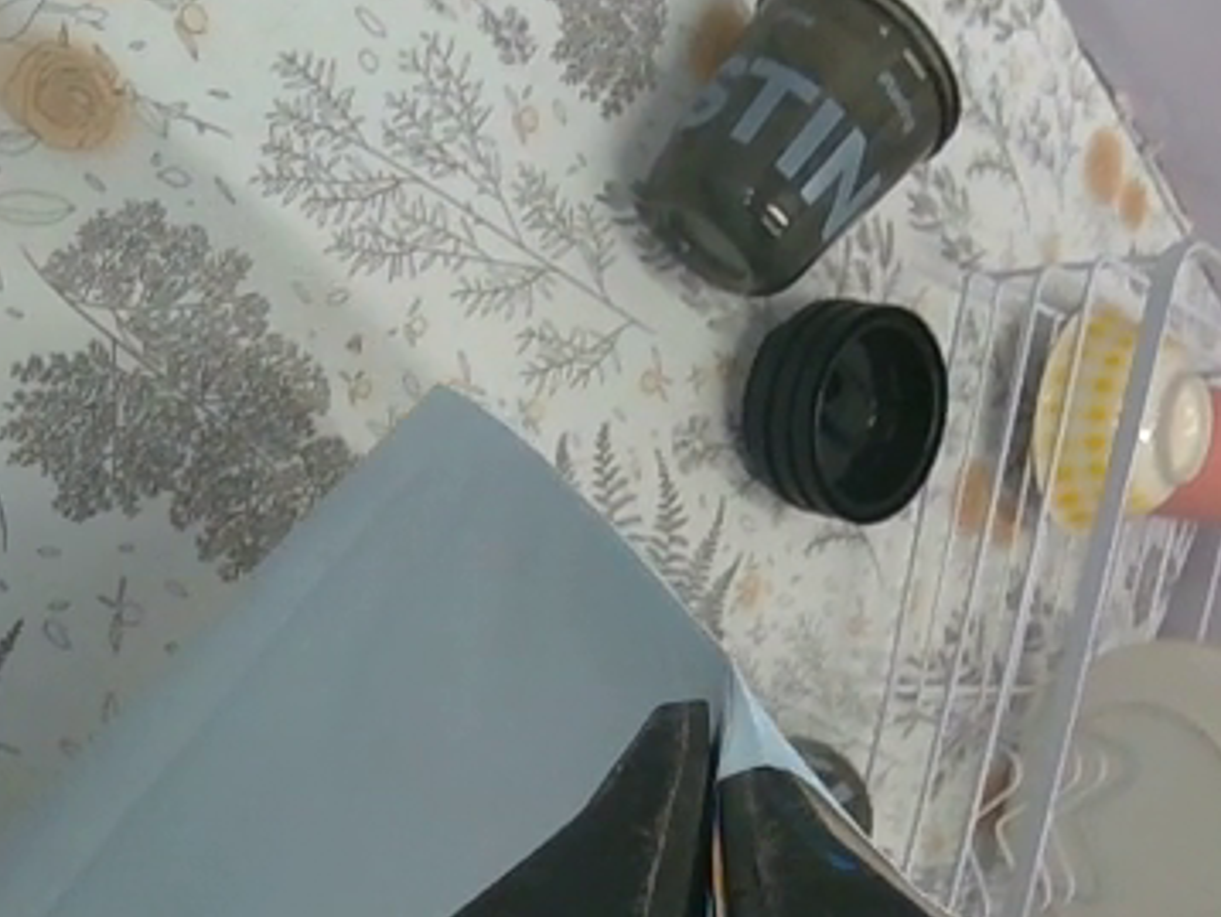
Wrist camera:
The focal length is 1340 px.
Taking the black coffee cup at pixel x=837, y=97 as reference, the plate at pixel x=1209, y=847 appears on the right side in the photo.
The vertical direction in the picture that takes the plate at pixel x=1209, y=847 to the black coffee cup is up.
